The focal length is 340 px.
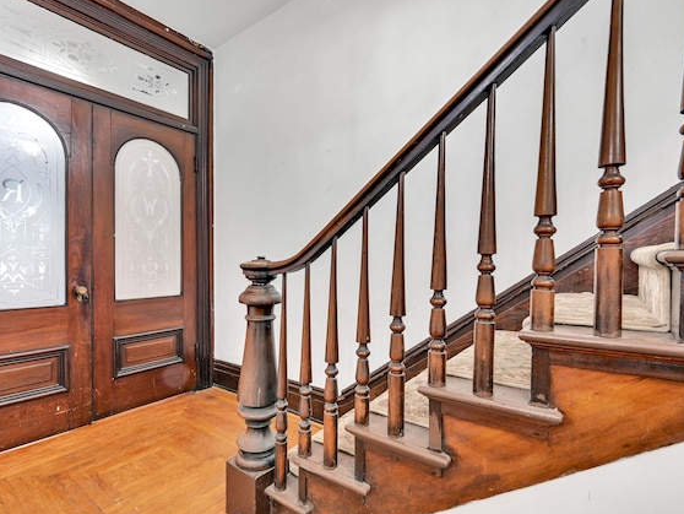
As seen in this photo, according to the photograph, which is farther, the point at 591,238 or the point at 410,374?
the point at 410,374

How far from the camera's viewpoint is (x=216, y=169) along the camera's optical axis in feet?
9.35

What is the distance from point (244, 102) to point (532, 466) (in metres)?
2.78

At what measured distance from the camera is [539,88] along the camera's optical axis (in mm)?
1641

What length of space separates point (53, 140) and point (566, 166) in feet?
9.14

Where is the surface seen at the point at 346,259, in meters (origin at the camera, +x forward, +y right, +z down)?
(2.13, 0.02, 0.02)

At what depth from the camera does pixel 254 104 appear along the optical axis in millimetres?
2599

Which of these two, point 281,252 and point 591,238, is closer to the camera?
point 591,238

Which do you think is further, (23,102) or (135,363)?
(135,363)

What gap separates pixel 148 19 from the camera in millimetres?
2449

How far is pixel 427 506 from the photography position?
94 cm

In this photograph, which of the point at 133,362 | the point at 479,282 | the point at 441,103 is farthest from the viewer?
the point at 133,362

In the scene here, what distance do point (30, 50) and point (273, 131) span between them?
4.78 ft

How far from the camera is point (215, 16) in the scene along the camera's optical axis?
8.24 ft

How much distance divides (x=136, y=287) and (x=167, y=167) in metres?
0.93

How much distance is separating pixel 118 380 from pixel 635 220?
304 cm

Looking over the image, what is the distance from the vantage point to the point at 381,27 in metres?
2.03

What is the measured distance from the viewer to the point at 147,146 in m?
2.46

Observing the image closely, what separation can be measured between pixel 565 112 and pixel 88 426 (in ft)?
10.4

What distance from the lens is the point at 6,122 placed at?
1.83 metres

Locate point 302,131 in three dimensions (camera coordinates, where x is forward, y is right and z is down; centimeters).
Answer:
(233, -28, -84)

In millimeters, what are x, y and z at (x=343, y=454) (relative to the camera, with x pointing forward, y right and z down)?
(1168, 3, 691)

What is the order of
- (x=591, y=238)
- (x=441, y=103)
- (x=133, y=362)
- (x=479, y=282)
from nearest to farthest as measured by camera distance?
(x=479, y=282), (x=591, y=238), (x=441, y=103), (x=133, y=362)
